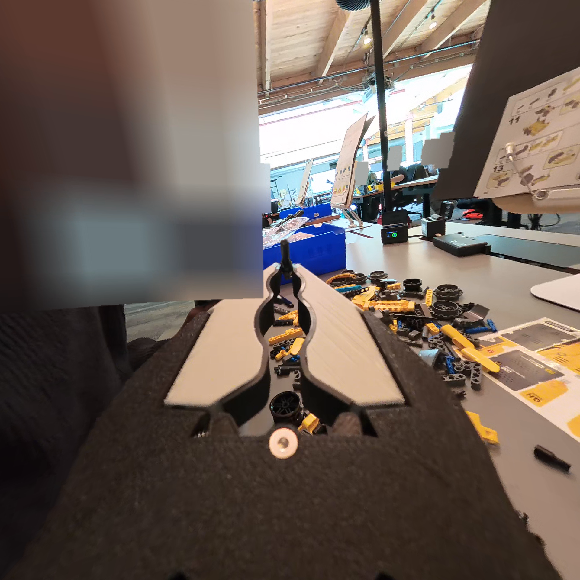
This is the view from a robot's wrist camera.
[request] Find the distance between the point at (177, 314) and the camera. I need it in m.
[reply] 2.771
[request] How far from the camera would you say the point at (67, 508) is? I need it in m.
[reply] 0.046
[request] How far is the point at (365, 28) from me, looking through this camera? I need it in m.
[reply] 4.183
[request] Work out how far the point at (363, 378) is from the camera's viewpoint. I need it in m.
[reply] 0.071
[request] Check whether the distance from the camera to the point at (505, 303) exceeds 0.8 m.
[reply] no
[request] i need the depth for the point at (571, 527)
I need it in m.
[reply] 0.133
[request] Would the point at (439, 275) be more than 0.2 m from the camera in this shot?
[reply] yes
